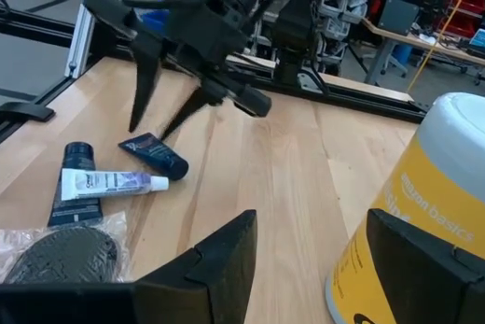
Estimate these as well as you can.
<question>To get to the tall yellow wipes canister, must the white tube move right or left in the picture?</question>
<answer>right</answer>
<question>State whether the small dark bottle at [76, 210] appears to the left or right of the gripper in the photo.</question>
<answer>left</answer>
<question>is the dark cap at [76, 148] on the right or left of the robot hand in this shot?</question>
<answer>left</answer>
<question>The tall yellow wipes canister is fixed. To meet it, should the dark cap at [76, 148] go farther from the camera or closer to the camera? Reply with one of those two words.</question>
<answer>closer</answer>
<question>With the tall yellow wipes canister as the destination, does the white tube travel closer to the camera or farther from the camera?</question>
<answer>closer</answer>
